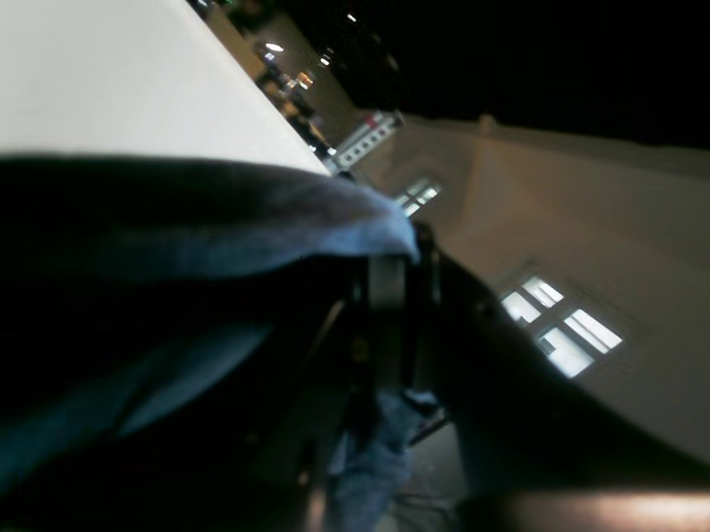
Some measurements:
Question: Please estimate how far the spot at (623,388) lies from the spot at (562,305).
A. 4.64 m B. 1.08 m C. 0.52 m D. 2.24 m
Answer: C

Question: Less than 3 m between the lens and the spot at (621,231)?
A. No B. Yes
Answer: B

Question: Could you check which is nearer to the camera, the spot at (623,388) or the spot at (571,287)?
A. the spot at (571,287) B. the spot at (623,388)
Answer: B

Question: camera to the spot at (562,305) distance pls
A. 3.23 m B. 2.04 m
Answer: B

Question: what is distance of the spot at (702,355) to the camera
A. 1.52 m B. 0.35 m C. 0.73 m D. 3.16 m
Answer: A

